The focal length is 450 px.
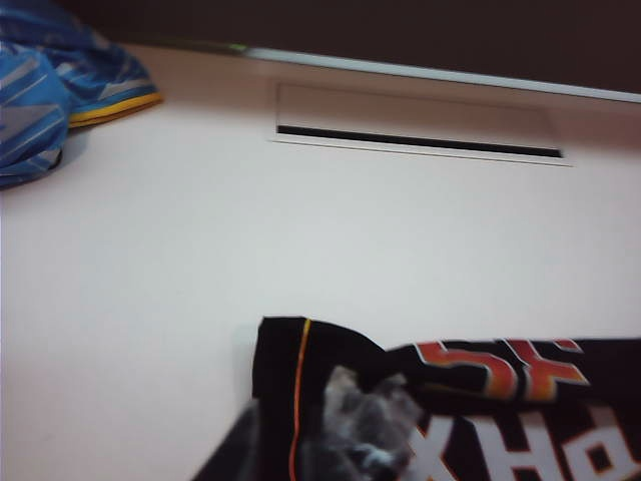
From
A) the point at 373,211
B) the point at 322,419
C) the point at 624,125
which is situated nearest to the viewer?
the point at 322,419

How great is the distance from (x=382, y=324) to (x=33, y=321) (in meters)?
0.289

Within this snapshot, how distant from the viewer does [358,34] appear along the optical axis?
1.914 ft

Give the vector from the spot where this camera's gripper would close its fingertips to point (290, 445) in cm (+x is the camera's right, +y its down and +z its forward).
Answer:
(-1.8, 10.8, 23.2)

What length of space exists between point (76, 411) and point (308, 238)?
0.240 meters

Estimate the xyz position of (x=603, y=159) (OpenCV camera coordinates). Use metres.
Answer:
(0.363, -0.108, 0.605)

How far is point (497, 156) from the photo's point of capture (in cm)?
57.5

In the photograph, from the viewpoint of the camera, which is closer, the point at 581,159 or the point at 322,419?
the point at 322,419

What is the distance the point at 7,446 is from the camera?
31.3 centimetres

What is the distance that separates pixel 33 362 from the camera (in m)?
0.348

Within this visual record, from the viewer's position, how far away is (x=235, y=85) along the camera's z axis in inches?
22.60

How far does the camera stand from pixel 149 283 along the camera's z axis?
40.1cm

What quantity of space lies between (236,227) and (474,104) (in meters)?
0.385

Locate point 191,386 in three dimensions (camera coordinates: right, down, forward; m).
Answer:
(-0.107, 0.113, 0.356)

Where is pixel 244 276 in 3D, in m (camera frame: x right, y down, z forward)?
(-0.078, 0.032, 0.419)

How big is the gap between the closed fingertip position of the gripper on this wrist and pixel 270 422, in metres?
0.259

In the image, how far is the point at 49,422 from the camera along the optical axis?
32.6 cm

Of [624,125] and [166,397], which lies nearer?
[166,397]

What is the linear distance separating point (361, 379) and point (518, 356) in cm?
13.5

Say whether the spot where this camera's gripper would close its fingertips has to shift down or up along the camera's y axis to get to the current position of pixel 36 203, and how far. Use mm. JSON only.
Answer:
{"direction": "up", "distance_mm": 73}

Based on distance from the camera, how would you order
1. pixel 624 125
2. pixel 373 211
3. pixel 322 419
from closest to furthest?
pixel 322 419
pixel 373 211
pixel 624 125

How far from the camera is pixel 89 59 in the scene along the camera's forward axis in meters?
0.496

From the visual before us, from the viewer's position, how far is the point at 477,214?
51.1 cm

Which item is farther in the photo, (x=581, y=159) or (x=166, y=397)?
(x=581, y=159)

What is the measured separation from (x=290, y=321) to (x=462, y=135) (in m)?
0.363

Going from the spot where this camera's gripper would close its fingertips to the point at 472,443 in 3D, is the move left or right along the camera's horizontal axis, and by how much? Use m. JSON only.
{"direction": "right", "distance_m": 0.121}

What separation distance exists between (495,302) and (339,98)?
0.322m
